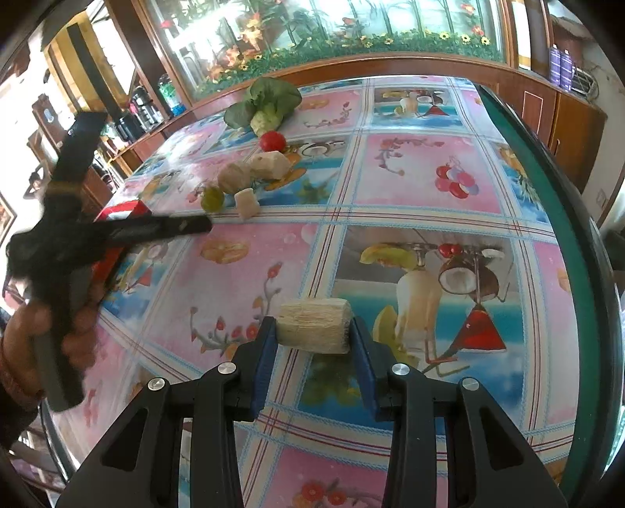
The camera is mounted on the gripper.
Measured from the camera, the spot at <318, 374> is 12 cm away.
Measured from the camera, the grape @ <213, 198> is 21 cm away.
Measured from the camera, the spot at <299, 338> is 11 cm away.
Measured from the camera, the spot at <448, 197> is 16 cm away.
